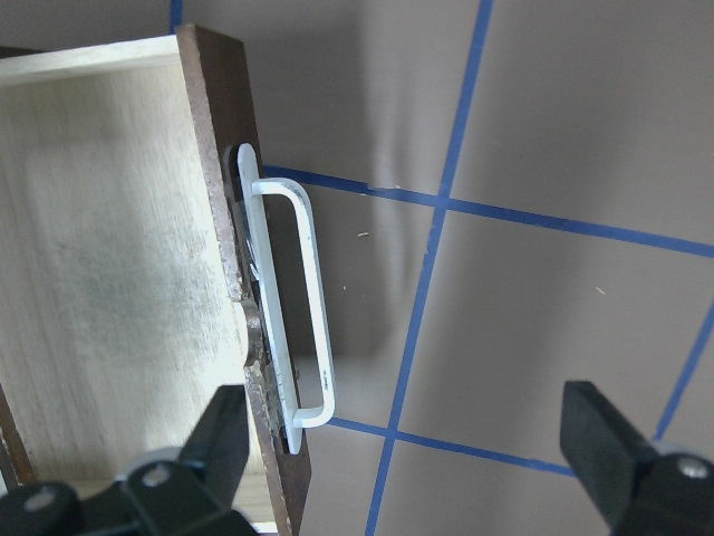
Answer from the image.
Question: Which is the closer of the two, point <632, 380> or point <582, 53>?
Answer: Looking at point <632, 380> and point <582, 53>, what sits nearer the lens is point <582, 53>.

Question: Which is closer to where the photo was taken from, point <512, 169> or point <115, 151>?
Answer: Of point <512, 169> and point <115, 151>, the camera is closer to point <115, 151>.

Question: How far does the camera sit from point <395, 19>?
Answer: Along the camera's viewing axis, point <395, 19> is 39.3 cm out.

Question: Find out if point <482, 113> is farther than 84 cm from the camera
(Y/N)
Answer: N.

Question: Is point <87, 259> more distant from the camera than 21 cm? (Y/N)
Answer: Y.

